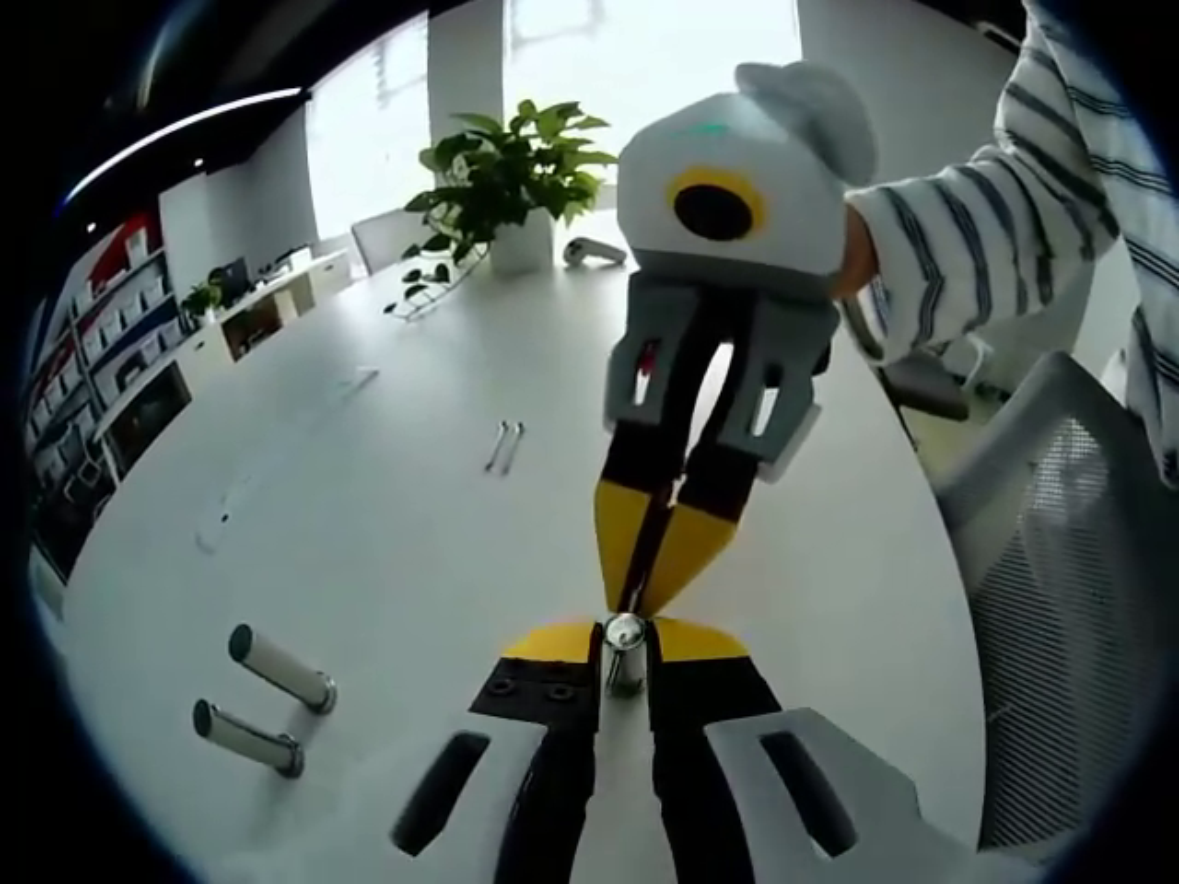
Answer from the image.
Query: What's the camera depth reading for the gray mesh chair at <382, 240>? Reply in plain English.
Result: 115.0cm or so.
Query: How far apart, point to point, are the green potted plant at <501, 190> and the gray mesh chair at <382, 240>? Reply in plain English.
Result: Best guess: 100.0cm.
